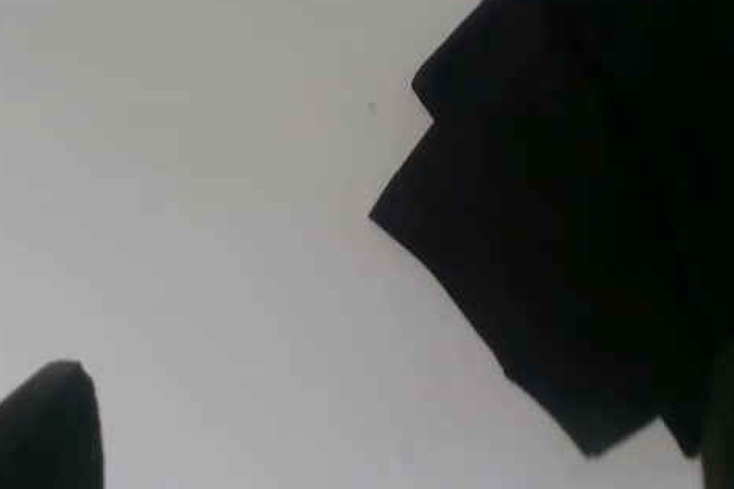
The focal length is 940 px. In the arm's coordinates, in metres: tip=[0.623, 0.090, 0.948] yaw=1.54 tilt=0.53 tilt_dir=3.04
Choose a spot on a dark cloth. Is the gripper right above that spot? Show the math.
Dark cloth: pixel (624, 187)
Where the gripper would land: (342, 312)
Error right in the picture ≈ 0.099 m
Error up in the picture ≈ 0.045 m
Picture right, in the arm's axes = (cos(yaw), sin(yaw)) = (cos(1.54), sin(1.54)) = (0.031, 1.000)
Picture up, in the arm's axes = (-sin(yaw), cos(yaw)) = (-1.000, 0.031)
Move = error right × picture right + error up × picture up = 0.099 × (0.031, 1.000) + 0.045 × (-1.000, 0.031) = (-0.042, 0.100) m
New position = tip + move = (0.623, 0.090) + (-0.042, 0.100) = (0.581, 0.190) m
Length of the move = √((-0.042)² + 0.100²) = 0.108 m
Lined up (within 0.02 m)? 0.108 ≥ 0.02, so no
